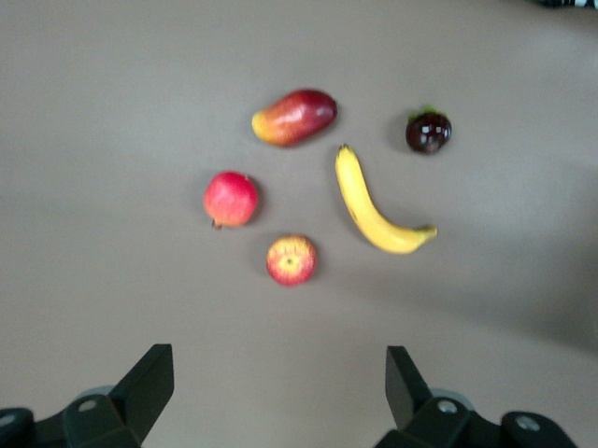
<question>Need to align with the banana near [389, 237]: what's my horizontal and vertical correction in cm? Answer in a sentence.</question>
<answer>Shift it 13.6 cm to the right and 1.7 cm up.</answer>
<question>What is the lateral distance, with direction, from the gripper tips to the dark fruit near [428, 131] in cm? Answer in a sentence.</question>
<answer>My estimate is 18.0 cm to the right.</answer>
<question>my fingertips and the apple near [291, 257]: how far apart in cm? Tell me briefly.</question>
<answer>Looks like 34.5 cm.</answer>
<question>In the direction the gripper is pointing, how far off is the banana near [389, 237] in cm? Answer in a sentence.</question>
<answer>I'd say 36.3 cm.</answer>
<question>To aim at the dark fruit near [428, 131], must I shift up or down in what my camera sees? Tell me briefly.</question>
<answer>Should be up.</answer>
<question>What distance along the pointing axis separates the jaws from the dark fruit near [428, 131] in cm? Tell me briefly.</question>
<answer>Around 33.9 cm forward.</answer>
